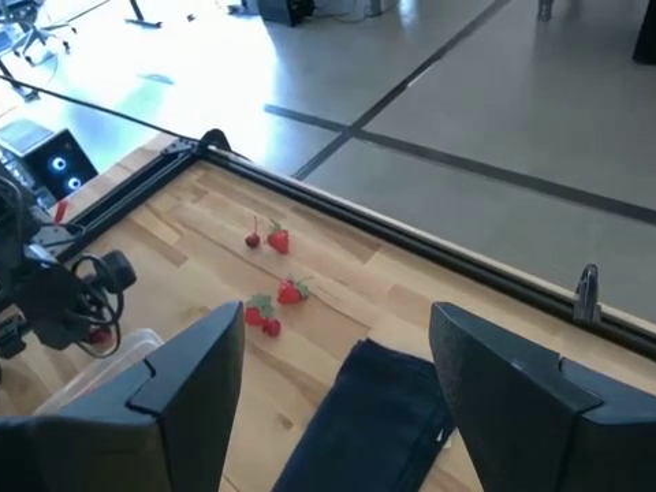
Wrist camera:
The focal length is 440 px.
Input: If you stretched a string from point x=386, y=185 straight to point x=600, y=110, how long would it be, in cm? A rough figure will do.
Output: around 107 centimeters
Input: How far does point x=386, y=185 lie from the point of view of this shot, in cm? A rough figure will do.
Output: around 206 centimeters
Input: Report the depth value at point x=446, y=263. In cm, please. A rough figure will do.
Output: around 59 centimeters
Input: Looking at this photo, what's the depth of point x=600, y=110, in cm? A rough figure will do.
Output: around 212 centimeters
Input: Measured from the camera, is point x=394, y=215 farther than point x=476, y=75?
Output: no
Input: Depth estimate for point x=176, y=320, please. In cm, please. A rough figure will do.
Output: around 62 centimeters
